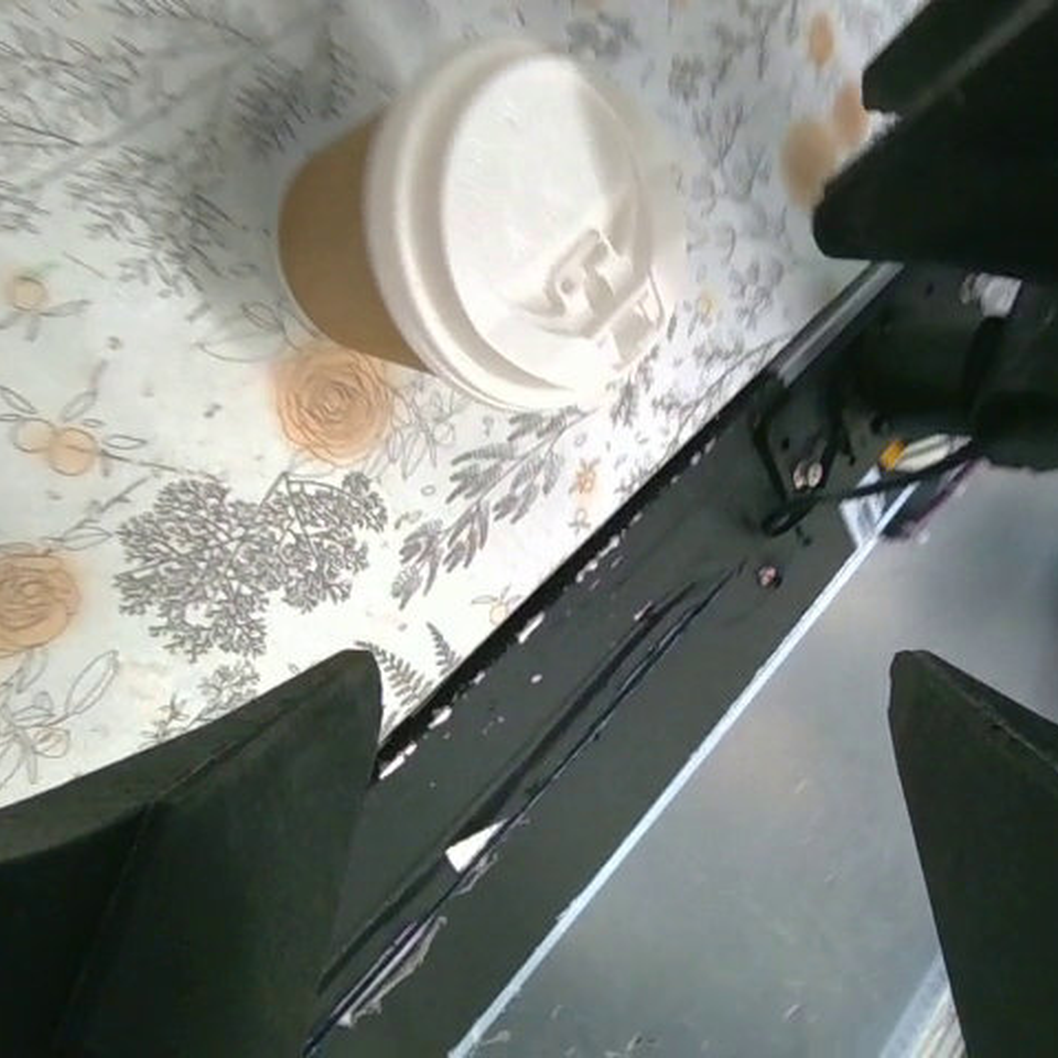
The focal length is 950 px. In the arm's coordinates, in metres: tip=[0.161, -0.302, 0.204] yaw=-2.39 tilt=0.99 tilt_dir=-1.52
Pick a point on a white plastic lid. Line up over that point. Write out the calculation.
White plastic lid: at (521, 199)
Spot straight below the gripper: (199, 516)
Offset right in the picture ≈ 0.040 m
Offset up in the picture ≈ 0.083 m
Picture right, in the arm's axes = (cos(yaw), sin(yaw)) = (cos(-2.39), sin(-2.39)) = (-0.731, -0.683)
Picture up, in the arm's axes = (-sin(yaw), cos(yaw)) = (0.683, -0.731)
Move = offset right * picture right + offset up * picture up = 0.040 * (-0.731, -0.683) + 0.083 * (0.683, -0.731) = (0.027, -0.088) m
Target = tip + move = (0.161, -0.302) + (0.027, -0.088) = (0.188, -0.390) m
Distance to move = sqrt(0.027^2 + (-0.088)^2) = 0.092 m
Lined up before the move (within 0.02 m)? 0.092 >= 0.02, so no
